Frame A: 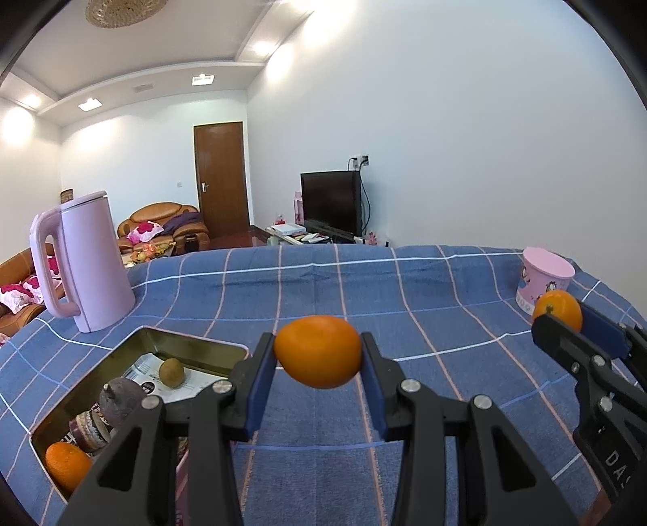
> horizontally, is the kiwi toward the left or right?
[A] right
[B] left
[B] left
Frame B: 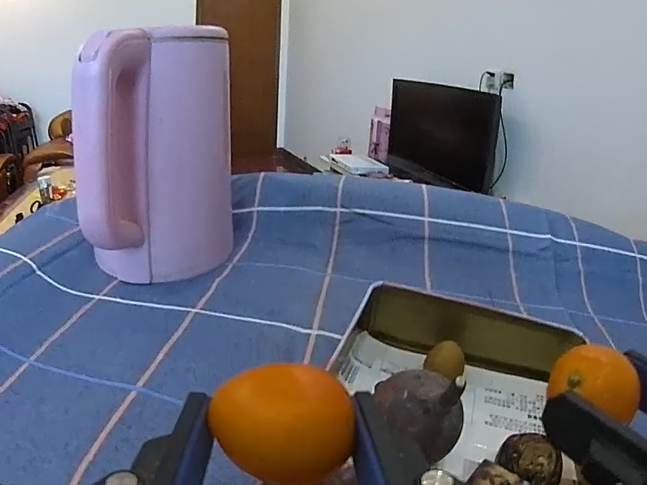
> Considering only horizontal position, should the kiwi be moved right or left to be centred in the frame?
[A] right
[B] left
[B] left
